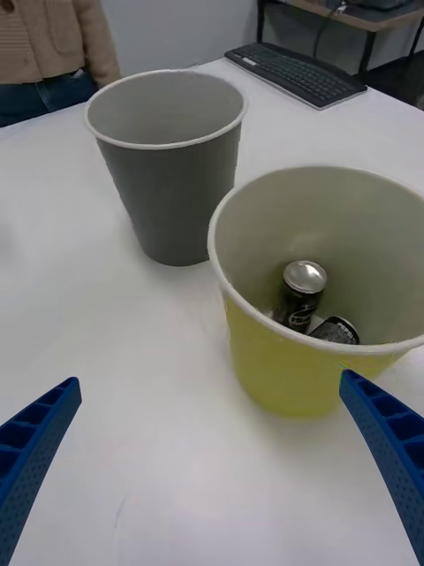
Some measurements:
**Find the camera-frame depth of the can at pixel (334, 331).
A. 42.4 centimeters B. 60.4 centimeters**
A. 42.4 centimeters

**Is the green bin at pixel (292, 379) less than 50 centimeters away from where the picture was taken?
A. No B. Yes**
B. Yes

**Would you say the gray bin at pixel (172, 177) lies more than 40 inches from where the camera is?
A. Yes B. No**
B. No

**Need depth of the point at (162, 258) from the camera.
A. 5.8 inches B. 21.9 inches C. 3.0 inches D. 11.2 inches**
B. 21.9 inches

